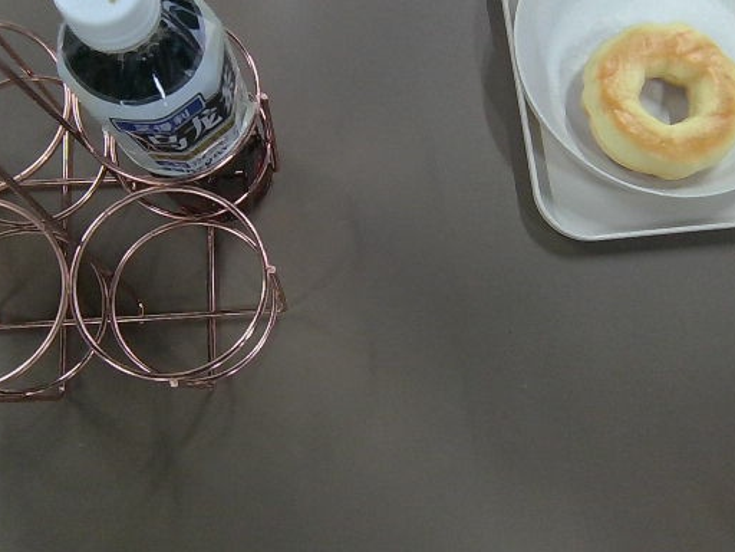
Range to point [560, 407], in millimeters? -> Maybe 405 millimeters.
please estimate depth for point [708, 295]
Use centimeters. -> 42.6 centimeters or so.
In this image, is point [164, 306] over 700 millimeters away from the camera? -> No
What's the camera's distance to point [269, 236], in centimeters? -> About 41.3 centimeters.
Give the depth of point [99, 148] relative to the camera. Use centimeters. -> 41.7 centimeters from the camera.
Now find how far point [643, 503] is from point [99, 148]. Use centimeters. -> I get 39.5 centimeters.
